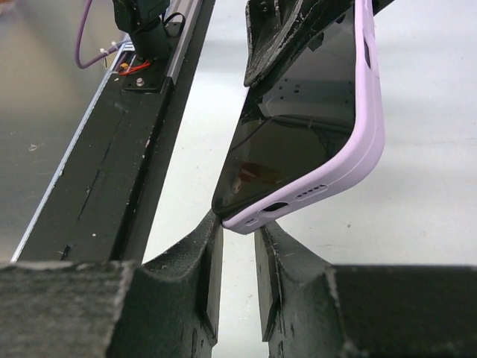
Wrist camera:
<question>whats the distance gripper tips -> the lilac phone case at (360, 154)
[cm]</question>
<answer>about 7.9 cm</answer>
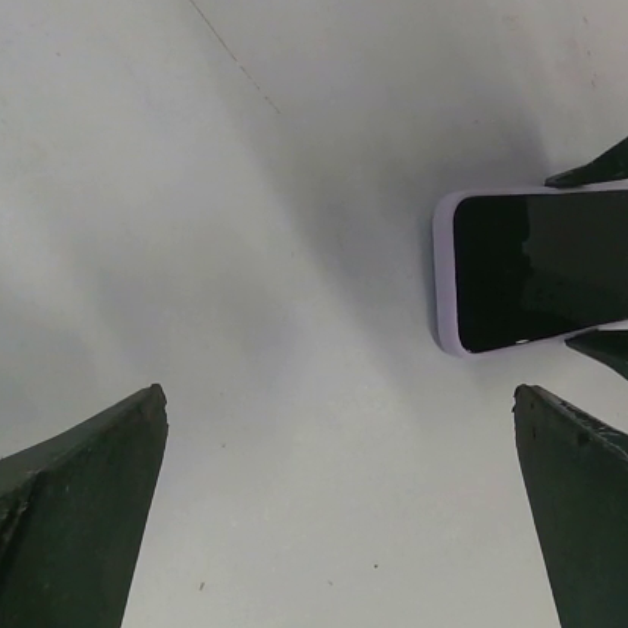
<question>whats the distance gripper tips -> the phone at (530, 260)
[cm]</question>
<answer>about 16.6 cm</answer>
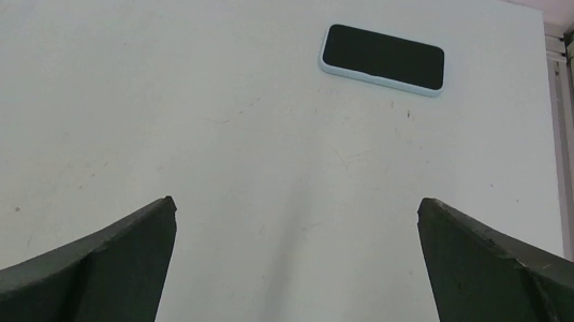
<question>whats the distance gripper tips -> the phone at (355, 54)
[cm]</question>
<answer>about 38.1 cm</answer>
